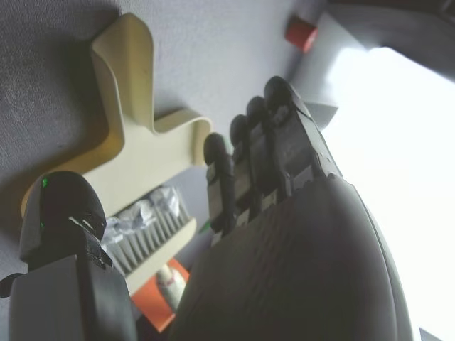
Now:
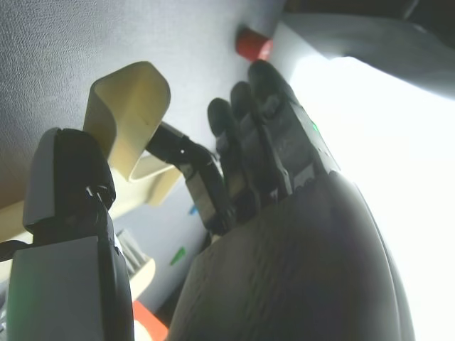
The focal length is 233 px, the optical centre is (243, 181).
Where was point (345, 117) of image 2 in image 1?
[377, 103]
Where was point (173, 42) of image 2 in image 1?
[242, 29]
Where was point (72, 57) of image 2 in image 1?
[179, 40]
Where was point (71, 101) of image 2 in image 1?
[171, 74]
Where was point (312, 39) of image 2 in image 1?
[353, 29]
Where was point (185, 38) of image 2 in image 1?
[251, 26]
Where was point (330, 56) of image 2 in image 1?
[369, 46]
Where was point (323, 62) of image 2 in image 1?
[362, 52]
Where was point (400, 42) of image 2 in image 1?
[435, 35]
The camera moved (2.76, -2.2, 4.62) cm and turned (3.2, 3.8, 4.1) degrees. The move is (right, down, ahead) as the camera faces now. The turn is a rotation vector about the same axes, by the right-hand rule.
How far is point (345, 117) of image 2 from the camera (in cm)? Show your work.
Same point in image 1: (377, 103)
Lens distortion: small
With the camera's turn undone = (377, 103) rotated by (-3.2, -3.8, -4.1) degrees = (350, 111)
Shift in y = 111 − 117 = -6 px, too small to triangulate
Estimated depth ≈ 32.0 cm
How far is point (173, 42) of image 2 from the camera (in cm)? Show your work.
Same point in image 1: (242, 29)
Lens distortion: small
With the camera's turn undone = (242, 29) rotated by (-3.2, -3.8, -4.1) degrees = (217, 47)
Shift in x = 217 − 173 = 44 px
Pixels from centre = 217 − 243 = -26 px
Depth = (focal length × move right − pixels from centre × move ahead) ÷ shift = (233 × 2.76 − (-26) × 4.62) ÷ 44 = (643.08 − (-120.12)) ÷ 44 = 763.2 ÷ 44 = 17.3 cm
